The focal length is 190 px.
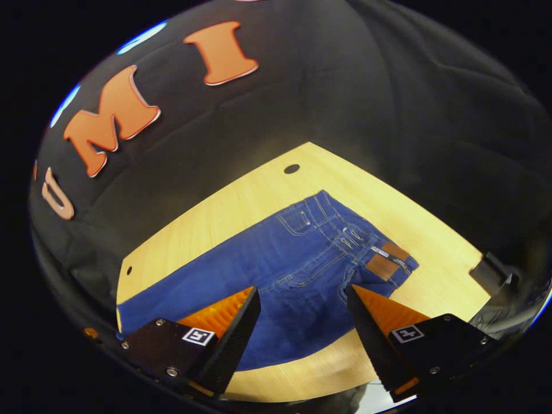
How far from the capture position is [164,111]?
0.43 metres

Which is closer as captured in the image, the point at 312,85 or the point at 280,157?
the point at 312,85

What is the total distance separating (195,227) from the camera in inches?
23.82

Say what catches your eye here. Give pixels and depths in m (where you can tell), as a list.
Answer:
- dark bracket (491, 273)
- light wooden table (252, 196): 0.592 m

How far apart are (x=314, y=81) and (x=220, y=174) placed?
0.53 m

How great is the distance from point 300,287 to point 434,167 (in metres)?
0.75

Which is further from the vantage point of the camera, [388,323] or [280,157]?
[280,157]

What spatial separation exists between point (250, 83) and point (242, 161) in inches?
13.02

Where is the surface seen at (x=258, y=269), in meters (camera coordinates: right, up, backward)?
(-0.037, -0.140, -0.344)

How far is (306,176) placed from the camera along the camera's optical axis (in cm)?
55.3

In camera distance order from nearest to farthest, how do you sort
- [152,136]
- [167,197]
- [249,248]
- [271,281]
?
[271,281], [249,248], [152,136], [167,197]

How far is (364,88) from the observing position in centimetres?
49.7

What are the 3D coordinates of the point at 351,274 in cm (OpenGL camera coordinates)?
(11.7, -12.3, -25.8)

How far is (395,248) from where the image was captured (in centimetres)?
24.8

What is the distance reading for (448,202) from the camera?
1.871 ft

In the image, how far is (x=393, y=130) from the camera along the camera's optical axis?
0.56 metres

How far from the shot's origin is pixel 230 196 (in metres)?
0.66

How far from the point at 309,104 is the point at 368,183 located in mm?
427
